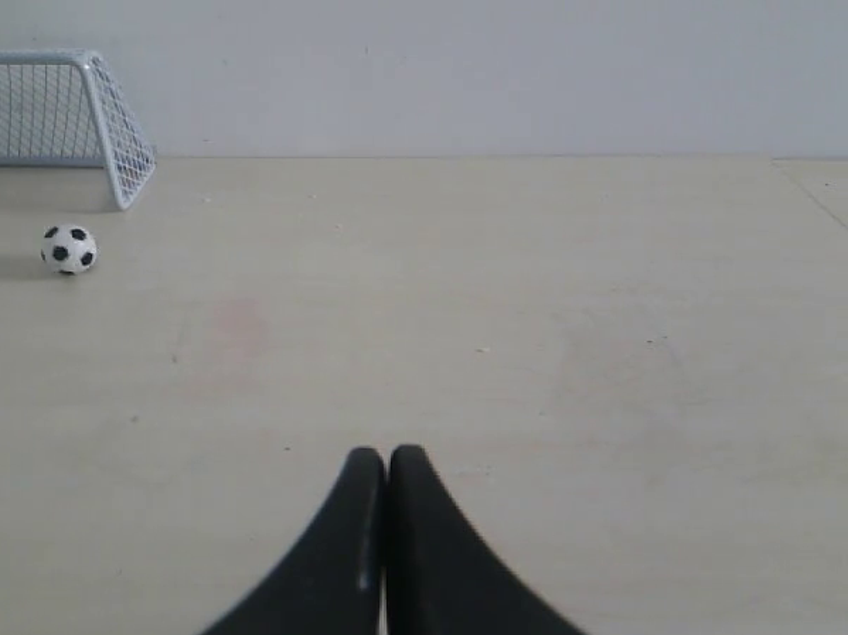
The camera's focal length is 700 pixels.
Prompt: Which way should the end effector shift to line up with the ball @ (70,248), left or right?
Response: left

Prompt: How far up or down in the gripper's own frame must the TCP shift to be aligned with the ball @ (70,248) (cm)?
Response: down: 5.6 cm

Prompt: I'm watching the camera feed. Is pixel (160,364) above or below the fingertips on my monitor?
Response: above

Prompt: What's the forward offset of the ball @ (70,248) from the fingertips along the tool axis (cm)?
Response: 36.9 cm

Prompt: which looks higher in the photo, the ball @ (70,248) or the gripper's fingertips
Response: the ball @ (70,248)

